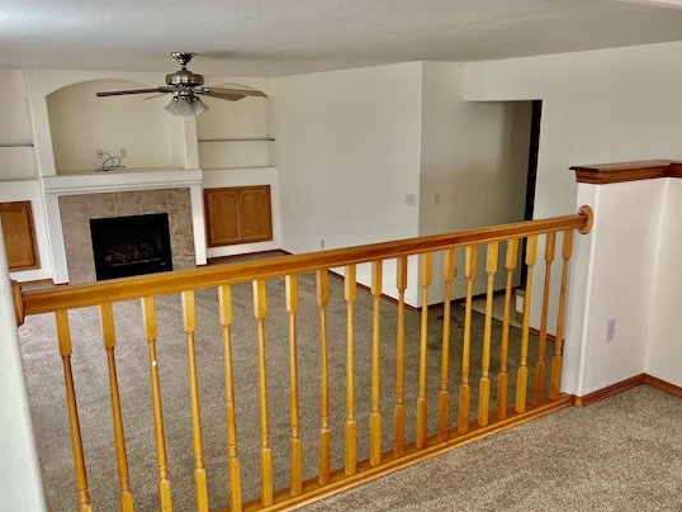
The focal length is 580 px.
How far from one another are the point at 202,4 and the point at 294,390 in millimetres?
1531

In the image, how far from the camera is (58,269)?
6.38 meters

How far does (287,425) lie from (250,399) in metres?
0.42

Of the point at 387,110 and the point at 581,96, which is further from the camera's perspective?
the point at 387,110

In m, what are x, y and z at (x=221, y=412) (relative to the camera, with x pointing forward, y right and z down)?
(3.42, -0.70, 0.91)

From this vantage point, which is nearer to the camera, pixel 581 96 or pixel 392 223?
pixel 581 96

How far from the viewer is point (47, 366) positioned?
424 cm

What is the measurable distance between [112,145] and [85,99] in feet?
1.82

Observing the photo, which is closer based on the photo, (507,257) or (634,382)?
(507,257)

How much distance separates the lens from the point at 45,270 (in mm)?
6517

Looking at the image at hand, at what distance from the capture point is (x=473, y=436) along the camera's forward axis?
2.75m

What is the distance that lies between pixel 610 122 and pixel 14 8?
345cm

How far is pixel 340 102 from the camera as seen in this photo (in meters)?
5.92

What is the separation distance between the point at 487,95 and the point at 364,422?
3.00 meters

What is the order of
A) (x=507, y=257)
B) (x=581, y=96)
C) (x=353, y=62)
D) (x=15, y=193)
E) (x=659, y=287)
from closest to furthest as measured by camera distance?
(x=507, y=257), (x=659, y=287), (x=581, y=96), (x=353, y=62), (x=15, y=193)

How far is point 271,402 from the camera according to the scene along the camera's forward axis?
3.51m

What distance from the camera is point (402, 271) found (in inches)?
92.9

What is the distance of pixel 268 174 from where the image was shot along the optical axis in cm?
747

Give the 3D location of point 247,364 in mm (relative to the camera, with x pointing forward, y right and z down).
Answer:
(4143, -655, 765)

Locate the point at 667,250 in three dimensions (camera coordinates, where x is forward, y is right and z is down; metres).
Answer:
(3.14, 1.80, -0.03)

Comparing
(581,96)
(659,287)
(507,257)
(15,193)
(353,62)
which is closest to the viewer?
(507,257)

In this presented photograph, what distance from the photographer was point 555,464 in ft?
8.39

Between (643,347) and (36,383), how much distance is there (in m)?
3.83
